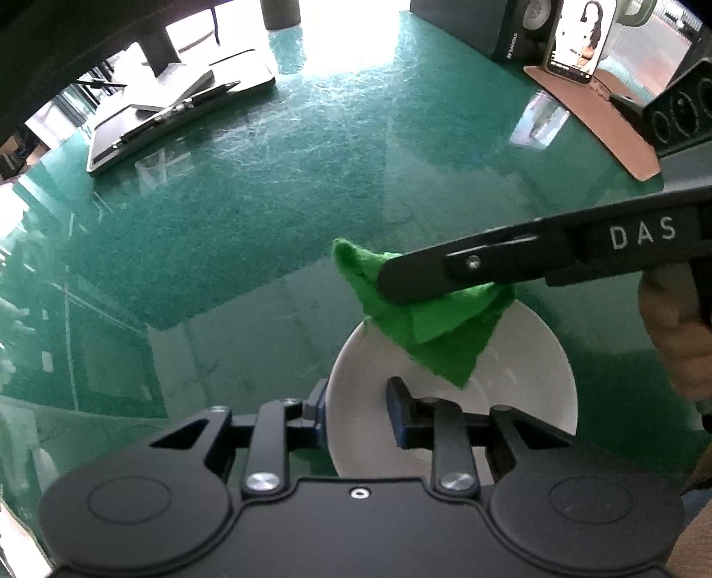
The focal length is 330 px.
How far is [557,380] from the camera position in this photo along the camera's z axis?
12.4 cm

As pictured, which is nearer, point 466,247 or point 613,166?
point 466,247

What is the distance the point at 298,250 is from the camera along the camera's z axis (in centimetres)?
20.7

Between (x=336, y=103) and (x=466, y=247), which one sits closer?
(x=466, y=247)

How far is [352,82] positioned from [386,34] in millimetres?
150

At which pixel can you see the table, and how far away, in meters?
(266, 200), 0.222 meters

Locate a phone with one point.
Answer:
(578, 40)

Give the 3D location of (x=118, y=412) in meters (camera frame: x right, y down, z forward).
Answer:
(-0.161, 0.069, 0.168)

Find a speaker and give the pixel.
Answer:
(489, 26)

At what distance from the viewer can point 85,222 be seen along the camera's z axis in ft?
0.731

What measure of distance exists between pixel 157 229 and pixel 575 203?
0.337m

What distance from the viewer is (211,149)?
24.4cm

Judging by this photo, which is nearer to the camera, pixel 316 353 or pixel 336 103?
pixel 316 353

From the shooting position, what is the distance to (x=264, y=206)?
8.65 inches

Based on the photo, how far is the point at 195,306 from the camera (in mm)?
194

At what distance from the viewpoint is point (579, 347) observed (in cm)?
18.5

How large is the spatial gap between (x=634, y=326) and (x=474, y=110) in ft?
0.780

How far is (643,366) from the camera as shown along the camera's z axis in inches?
7.06

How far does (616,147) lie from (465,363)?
0.338 meters

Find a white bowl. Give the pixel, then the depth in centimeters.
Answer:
(525, 378), 13.1 centimeters

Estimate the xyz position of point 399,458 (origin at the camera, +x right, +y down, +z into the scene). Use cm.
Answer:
(1.6, 6.3, 12.9)

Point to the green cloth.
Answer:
(426, 329)

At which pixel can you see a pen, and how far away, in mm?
(177, 111), 247 mm
